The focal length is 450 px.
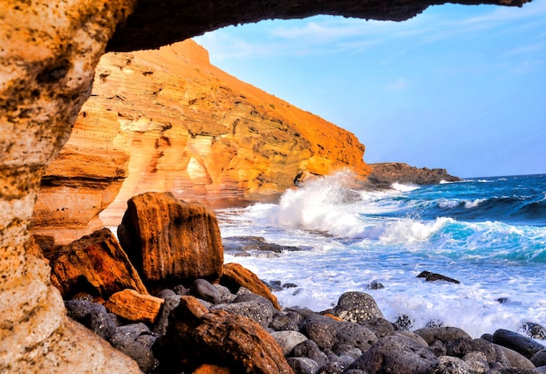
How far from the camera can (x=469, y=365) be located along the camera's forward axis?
3.84 m

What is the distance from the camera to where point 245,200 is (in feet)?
101

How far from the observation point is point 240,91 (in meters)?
39.2

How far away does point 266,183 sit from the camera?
111 ft

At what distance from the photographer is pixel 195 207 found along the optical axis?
6723 millimetres

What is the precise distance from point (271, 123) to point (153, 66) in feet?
42.8

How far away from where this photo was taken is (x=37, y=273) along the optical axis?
6.80 feet

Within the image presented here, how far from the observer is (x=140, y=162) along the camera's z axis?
20734mm

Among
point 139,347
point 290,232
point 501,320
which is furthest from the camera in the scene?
point 290,232

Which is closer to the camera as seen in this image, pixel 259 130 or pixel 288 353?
pixel 288 353

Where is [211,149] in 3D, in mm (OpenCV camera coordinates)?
(-3626, -2211, 26547)

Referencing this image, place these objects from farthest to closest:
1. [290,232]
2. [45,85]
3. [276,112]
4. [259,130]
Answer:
[276,112]
[259,130]
[290,232]
[45,85]

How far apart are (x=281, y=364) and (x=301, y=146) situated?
3598 centimetres

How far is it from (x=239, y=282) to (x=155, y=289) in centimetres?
122

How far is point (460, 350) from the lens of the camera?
14.8 feet

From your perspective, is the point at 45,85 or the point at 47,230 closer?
the point at 45,85

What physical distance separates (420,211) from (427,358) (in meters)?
23.3

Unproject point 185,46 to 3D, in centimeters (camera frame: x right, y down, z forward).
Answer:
(-982, -1573, 5044)

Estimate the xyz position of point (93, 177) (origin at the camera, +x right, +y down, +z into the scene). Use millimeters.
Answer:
(-3068, -164, 7707)

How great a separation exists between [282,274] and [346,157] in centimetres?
4142

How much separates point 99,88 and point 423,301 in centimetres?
1849

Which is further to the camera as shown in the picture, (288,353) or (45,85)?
(288,353)

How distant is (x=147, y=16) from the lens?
7.79 feet
